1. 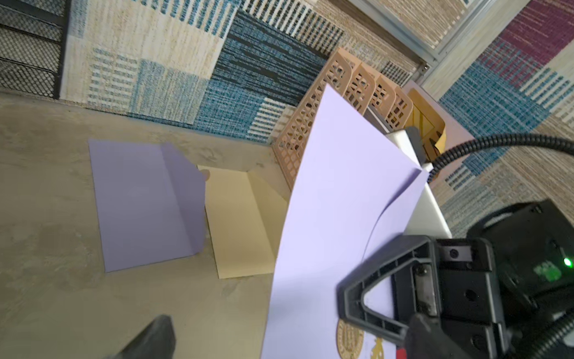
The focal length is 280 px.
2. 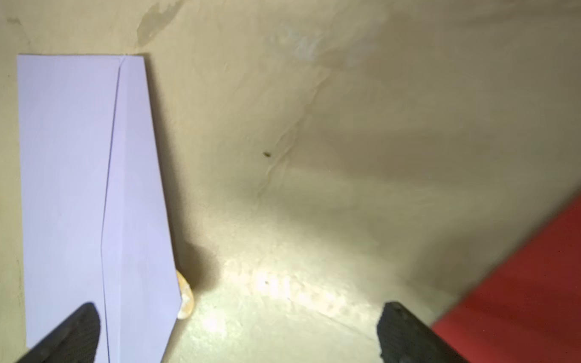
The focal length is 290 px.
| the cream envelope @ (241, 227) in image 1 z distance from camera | 19.7 inches |
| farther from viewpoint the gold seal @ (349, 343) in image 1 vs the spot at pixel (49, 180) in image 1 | the spot at pixel (49, 180) in image 1 |
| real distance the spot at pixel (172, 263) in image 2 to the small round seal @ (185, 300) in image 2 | 0.8 inches |
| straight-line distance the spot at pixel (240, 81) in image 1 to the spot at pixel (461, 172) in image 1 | 23.2 inches |
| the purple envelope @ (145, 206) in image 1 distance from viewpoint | 16.8 inches |
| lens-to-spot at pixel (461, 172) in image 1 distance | 27.5 inches |
